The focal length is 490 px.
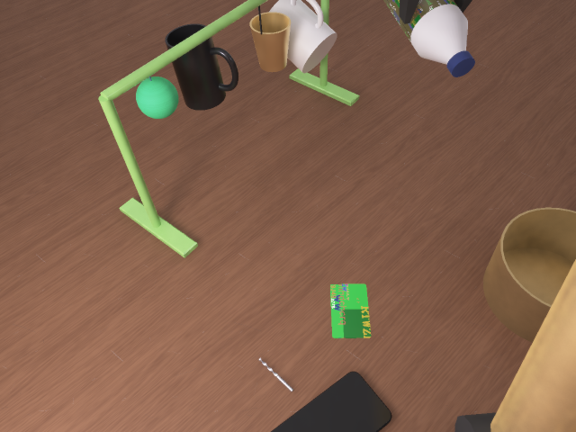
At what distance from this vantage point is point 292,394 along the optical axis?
0.630 metres

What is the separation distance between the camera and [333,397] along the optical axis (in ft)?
2.026

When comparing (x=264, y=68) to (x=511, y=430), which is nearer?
(x=511, y=430)

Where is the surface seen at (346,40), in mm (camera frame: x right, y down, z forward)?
(136, -412, 1138)

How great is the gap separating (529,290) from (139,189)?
1.942ft

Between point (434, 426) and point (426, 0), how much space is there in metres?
0.526

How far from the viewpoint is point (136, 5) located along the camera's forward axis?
1278 millimetres

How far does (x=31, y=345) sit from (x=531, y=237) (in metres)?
0.748

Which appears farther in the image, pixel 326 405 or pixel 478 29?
pixel 478 29

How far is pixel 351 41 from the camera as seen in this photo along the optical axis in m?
1.132

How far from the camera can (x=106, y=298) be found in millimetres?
730

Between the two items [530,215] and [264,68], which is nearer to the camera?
[530,215]

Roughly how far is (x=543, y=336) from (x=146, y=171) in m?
0.723

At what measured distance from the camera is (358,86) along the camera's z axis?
3.365 feet

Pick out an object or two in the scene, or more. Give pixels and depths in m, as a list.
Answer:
- ball [157, 97]: 0.641 m
- bottle [437, 33]: 0.589 m
- cup [274, 42]: 0.792 m
- card [349, 311]: 0.699 m

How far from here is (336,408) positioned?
1.998ft

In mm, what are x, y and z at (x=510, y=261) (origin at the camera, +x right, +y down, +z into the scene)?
(338, 69, 738)

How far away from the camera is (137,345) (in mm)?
681
